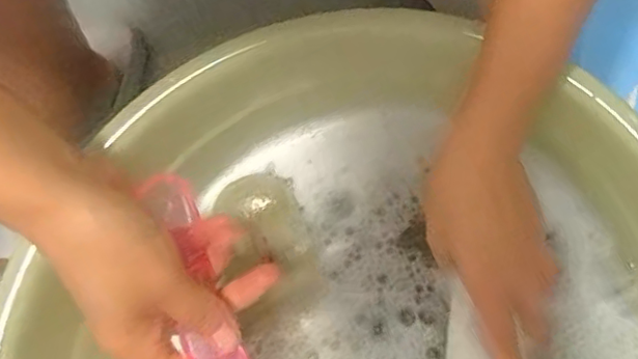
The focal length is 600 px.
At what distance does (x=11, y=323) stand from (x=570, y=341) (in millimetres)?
333

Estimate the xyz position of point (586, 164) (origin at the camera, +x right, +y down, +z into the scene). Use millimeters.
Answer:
(178, -10, 372)

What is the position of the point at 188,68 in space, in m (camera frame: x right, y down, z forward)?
(-0.080, -0.073, 0.398)

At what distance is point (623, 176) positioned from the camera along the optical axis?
34.9cm

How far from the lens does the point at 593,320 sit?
1.248 ft

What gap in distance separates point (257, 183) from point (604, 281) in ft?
0.834

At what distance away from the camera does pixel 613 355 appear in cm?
36.9

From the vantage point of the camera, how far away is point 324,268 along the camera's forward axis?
431mm

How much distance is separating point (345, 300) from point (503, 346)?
10.9cm

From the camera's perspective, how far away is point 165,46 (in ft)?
2.126

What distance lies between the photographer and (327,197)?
1.462 feet

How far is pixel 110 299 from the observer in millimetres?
315

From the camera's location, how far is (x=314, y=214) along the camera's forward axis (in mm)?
444

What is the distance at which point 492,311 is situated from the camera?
0.376 metres

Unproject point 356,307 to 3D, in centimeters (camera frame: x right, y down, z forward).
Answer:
(2.9, 8.4, 41.8)
